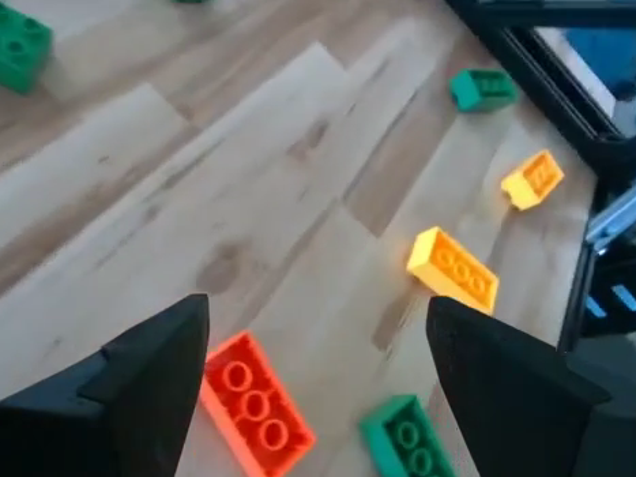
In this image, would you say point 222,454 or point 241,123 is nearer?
point 222,454

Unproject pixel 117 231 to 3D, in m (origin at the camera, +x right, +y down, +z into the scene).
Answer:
(-0.102, -0.004, 0.217)

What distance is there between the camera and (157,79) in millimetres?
257

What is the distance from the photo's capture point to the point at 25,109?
8.30 inches

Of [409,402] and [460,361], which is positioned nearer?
[460,361]

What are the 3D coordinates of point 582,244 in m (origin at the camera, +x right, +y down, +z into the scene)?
(0.257, 0.006, 0.446)

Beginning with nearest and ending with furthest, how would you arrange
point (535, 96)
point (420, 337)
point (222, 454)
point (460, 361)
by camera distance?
point (460, 361) → point (222, 454) → point (420, 337) → point (535, 96)

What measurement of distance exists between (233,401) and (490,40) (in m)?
0.448

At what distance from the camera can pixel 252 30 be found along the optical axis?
0.310 m

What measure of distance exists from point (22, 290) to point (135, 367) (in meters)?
0.158

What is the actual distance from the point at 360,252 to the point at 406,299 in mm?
45

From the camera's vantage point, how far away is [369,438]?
9.65 inches

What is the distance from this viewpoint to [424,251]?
30.3 cm

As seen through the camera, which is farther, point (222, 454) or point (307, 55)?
point (307, 55)

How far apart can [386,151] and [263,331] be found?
6.90 inches

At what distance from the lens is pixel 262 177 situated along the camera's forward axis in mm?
273

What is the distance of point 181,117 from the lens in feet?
0.843

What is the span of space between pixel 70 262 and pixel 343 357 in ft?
0.518

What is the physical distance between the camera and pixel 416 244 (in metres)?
0.318

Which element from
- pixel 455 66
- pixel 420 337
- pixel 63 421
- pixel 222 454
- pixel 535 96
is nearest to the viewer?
pixel 63 421

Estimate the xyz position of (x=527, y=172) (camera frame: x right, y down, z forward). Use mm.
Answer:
(184, -58, 401)

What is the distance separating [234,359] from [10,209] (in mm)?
126

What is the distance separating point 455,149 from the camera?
39.0 centimetres
